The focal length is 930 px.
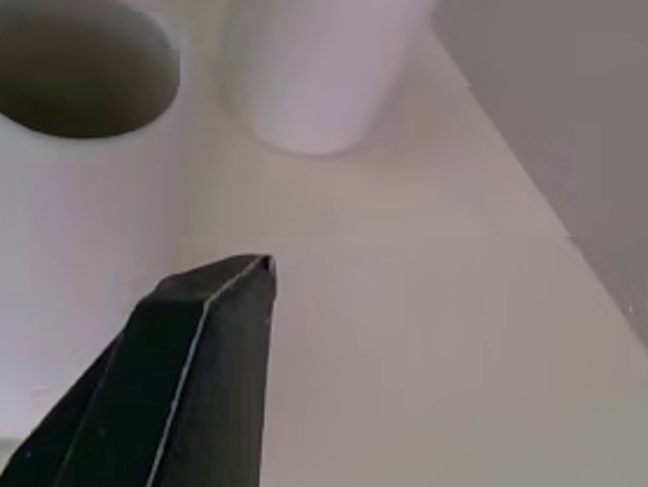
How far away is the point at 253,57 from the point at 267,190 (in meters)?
0.06

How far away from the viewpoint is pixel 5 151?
216 millimetres

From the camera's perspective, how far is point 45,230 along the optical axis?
0.764 ft

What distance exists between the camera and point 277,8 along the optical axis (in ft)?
1.19

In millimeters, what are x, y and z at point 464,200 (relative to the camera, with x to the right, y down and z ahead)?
(67, -21, 437)

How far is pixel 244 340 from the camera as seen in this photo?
0.09m

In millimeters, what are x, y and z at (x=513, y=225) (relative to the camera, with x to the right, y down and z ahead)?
(91, -9, 440)

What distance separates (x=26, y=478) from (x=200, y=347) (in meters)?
0.02

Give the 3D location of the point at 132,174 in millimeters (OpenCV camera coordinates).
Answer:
(-45, -16, 221)

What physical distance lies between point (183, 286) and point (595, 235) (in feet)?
1.32

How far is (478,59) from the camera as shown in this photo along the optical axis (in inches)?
19.49

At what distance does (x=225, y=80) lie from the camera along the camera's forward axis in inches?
15.94

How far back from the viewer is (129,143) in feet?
0.70

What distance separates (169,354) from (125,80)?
0.19 meters

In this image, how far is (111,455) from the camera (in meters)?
0.07

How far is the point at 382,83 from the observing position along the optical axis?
391 millimetres
